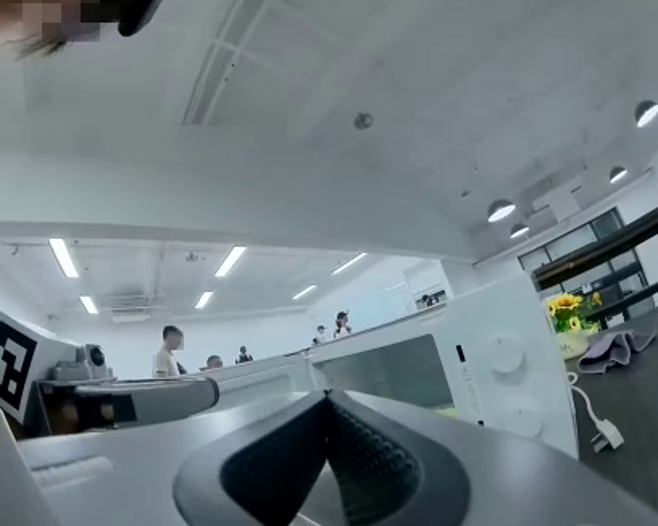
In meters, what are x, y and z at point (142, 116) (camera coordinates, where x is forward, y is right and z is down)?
(1.858, -1.811, -1.441)

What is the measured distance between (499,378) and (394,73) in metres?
3.183

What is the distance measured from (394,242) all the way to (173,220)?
2.884 meters

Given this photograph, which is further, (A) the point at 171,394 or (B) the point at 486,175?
(B) the point at 486,175

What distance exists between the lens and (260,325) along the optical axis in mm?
6093

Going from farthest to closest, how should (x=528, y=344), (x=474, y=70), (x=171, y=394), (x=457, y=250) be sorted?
(x=457, y=250) > (x=474, y=70) > (x=528, y=344) > (x=171, y=394)

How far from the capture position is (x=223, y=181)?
7.240 feet

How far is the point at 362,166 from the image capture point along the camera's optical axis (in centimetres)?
354.0

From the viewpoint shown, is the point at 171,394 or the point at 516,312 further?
the point at 516,312

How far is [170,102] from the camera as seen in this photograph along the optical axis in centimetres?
190.6

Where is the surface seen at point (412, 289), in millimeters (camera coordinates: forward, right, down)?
(5575, 1965, 623)

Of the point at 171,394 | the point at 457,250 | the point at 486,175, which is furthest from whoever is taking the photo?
the point at 457,250

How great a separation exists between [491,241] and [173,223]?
277.41 inches

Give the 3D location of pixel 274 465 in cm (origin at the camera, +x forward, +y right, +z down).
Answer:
(6.6, -1.8, 6.7)

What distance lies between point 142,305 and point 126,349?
1033 mm

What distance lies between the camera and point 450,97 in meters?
2.670

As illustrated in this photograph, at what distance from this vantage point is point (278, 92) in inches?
92.06

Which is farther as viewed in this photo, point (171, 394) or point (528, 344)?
point (528, 344)

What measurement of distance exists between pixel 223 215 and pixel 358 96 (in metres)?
2.053

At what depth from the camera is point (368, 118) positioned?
220.7 cm

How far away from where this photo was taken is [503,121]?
9.866 ft

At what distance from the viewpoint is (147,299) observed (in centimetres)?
475.7

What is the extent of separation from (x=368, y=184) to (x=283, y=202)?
1.609 metres
